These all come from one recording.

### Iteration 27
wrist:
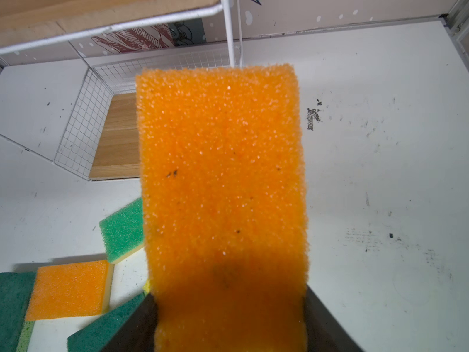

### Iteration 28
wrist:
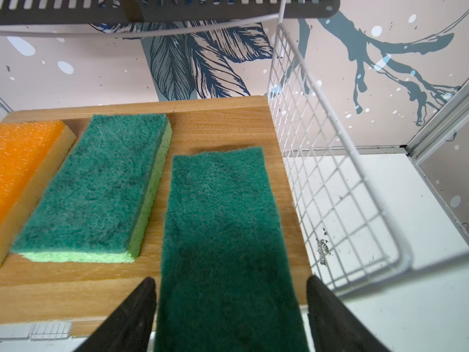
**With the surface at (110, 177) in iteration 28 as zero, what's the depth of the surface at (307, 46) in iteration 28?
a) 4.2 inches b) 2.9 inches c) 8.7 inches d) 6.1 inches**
c

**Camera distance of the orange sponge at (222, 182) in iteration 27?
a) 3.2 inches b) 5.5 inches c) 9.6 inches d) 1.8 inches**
a

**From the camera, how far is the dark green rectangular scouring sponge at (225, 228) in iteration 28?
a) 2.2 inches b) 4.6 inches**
b

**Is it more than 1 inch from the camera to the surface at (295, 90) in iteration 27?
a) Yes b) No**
a

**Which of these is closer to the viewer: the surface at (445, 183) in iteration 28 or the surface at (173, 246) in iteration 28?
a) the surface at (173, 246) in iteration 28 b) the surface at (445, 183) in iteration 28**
a

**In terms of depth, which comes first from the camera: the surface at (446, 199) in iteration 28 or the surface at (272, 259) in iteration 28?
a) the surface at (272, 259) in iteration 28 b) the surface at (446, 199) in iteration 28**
a

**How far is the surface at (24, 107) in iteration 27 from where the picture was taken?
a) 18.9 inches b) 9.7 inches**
a

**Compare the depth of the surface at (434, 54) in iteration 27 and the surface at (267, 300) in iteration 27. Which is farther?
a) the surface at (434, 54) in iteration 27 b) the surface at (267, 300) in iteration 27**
a

